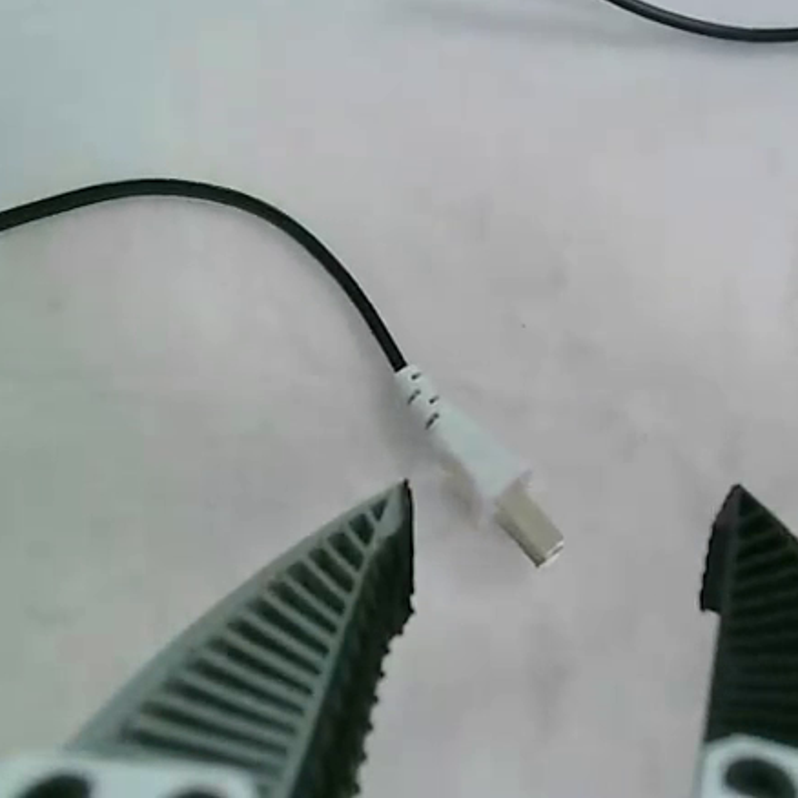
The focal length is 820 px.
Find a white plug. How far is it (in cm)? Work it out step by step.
Pixel: (491, 474)
Edges: (397, 383), (562, 548)
Size in pixels = sqrt((562 - 397)**2 + (548 - 383)**2) = 233 px
Actual size ~ 5.1 cm
Depth = focal length * actual size / size in pixels = 820 * 5.1 / 233 = 17.9 cm
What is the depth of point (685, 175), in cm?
20.0
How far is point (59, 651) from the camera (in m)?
0.19
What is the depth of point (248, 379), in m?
0.20
